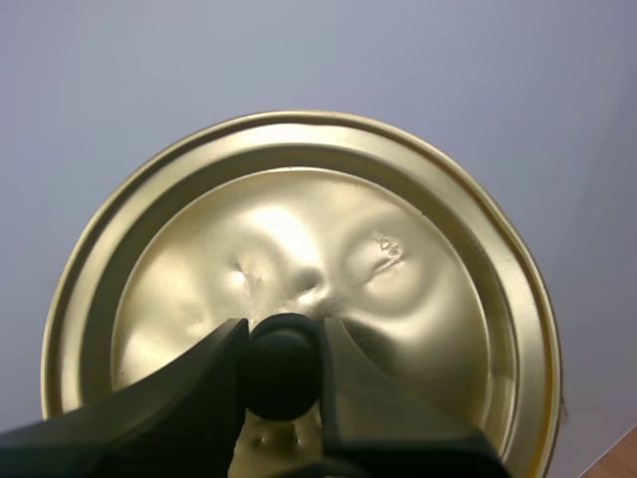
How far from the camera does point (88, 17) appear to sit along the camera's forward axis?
30.7 cm

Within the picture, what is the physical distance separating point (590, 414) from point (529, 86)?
41.8 cm

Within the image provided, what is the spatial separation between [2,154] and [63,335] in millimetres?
247

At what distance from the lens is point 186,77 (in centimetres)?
31.4

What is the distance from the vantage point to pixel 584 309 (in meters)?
0.436

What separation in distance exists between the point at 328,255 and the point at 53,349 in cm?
11.2

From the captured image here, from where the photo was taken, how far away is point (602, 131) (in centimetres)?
38.1

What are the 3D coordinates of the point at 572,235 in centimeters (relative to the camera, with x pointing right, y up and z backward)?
(26.0, -0.2, -40.3)

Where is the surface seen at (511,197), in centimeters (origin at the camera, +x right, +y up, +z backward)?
(17.8, 3.4, -36.7)

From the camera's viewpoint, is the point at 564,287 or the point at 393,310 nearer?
the point at 393,310

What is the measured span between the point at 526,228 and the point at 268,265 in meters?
0.318

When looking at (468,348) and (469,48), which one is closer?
(468,348)

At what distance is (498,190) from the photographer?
14.18 inches

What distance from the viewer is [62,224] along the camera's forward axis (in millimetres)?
312

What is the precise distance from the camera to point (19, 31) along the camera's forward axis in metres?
0.307

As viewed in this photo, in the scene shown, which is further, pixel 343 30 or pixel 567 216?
pixel 567 216

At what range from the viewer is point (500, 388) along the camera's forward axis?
0.142 m

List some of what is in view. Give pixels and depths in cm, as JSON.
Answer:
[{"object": "dented lid", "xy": [398, 299], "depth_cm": 15.0}]
